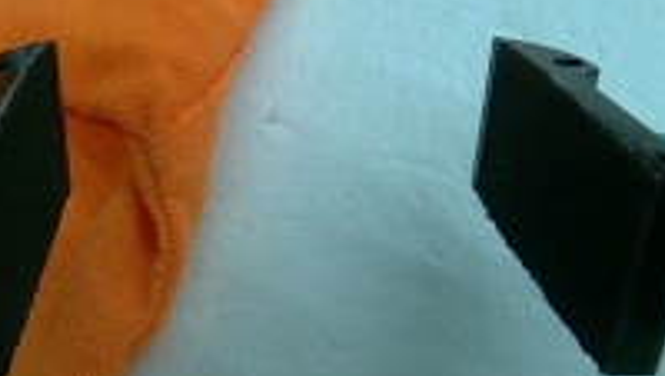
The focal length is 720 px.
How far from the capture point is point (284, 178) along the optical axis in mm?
125

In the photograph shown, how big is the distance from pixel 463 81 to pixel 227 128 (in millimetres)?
44

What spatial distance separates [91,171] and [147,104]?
15 millimetres

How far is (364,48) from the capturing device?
138 mm

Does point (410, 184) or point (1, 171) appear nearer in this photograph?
point (1, 171)

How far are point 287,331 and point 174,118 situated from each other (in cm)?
4.0

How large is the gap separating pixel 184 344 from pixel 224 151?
0.114 feet

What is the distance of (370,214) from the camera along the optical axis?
12.3cm

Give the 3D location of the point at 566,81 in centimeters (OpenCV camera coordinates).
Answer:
(2.5, -1.2, 8.2)

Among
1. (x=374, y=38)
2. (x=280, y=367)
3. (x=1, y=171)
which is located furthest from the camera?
(x=374, y=38)

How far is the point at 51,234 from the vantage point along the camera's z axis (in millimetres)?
84

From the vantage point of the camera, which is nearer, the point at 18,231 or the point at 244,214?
the point at 18,231

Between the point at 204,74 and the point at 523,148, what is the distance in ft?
0.20

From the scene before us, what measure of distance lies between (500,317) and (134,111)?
6.7 cm

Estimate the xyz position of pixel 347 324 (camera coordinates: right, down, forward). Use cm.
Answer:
(0.2, 2.1, 11.5)

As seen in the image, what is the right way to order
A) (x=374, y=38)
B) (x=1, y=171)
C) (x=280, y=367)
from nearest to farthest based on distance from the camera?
(x=1, y=171)
(x=280, y=367)
(x=374, y=38)

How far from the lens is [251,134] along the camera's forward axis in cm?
12.9

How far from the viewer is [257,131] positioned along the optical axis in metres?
0.13

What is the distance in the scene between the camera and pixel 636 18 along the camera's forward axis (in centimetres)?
14.4

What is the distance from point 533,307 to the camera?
11.7 cm

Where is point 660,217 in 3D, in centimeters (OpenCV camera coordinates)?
(2.9, 0.2, 7.0)

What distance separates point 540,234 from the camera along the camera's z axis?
3.36 inches
